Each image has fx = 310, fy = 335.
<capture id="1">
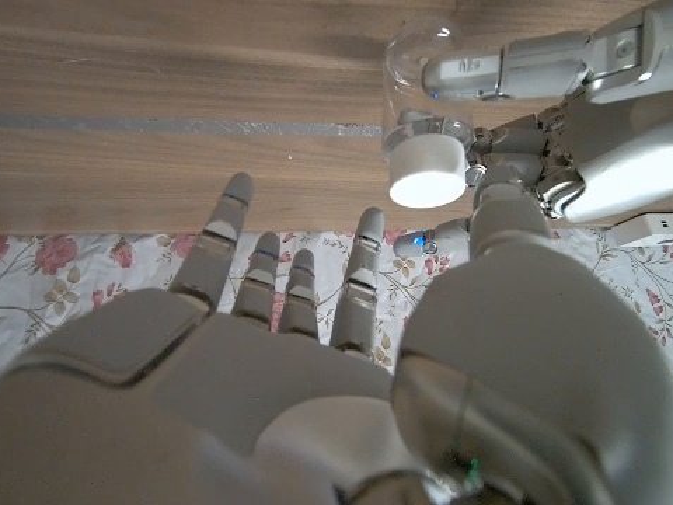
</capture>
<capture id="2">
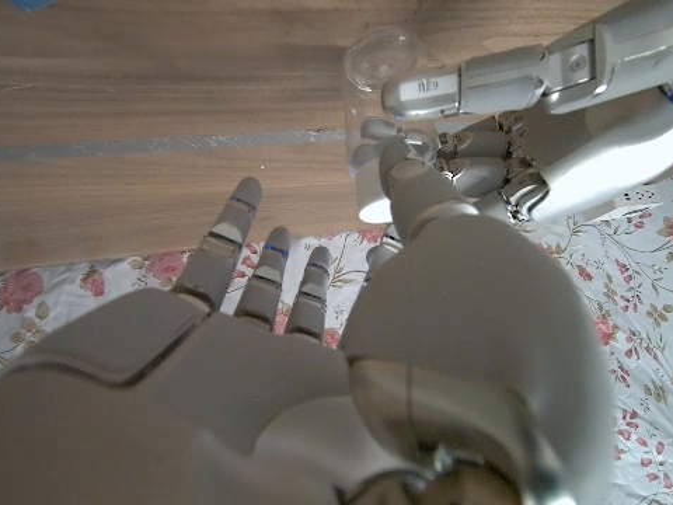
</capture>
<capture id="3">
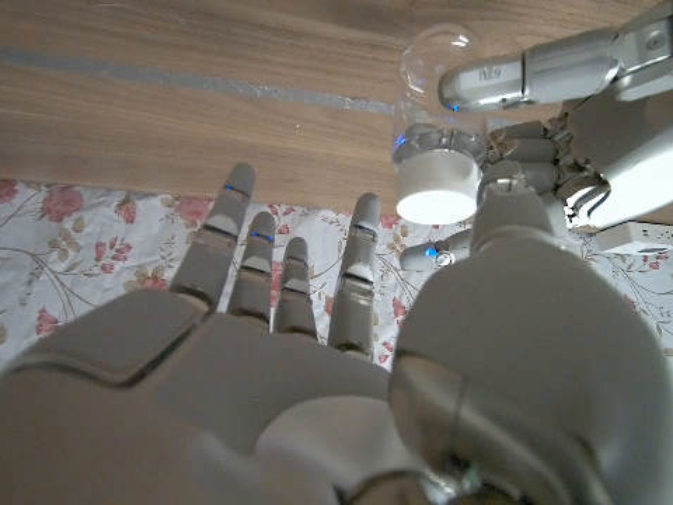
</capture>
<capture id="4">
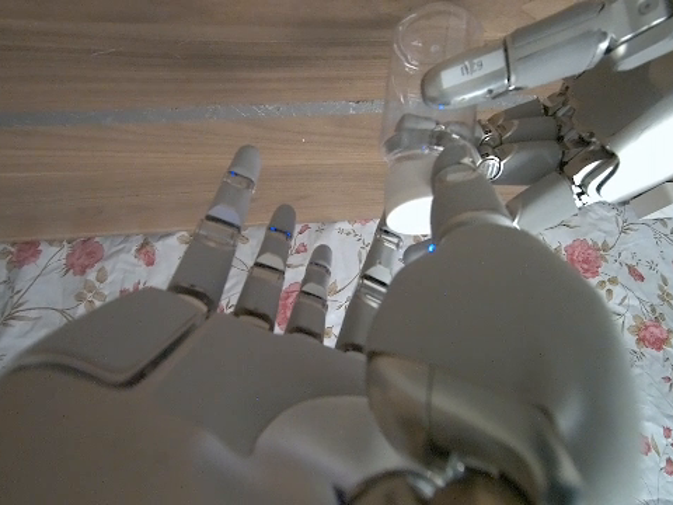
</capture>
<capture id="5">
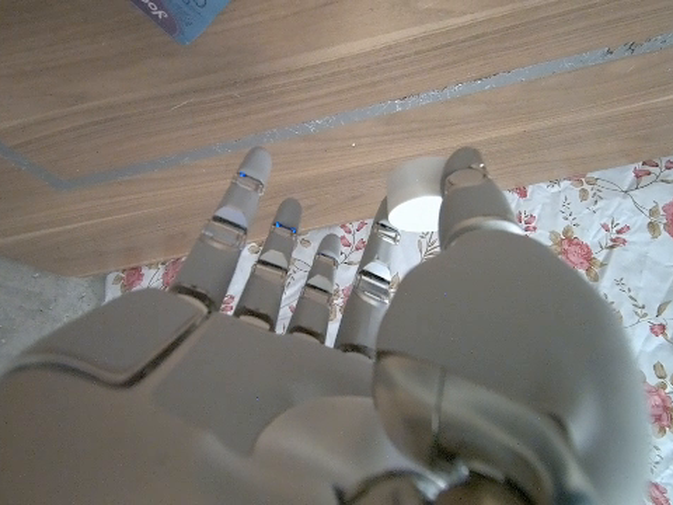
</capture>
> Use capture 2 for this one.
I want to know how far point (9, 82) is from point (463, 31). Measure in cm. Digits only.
33.9
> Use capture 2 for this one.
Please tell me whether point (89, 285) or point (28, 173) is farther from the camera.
point (89, 285)
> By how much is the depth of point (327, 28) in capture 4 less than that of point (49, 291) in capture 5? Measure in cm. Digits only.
28.9
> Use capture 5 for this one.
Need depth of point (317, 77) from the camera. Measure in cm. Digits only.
30.8
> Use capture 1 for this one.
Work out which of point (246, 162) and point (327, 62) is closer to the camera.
point (327, 62)
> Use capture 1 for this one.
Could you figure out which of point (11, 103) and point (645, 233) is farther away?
point (645, 233)
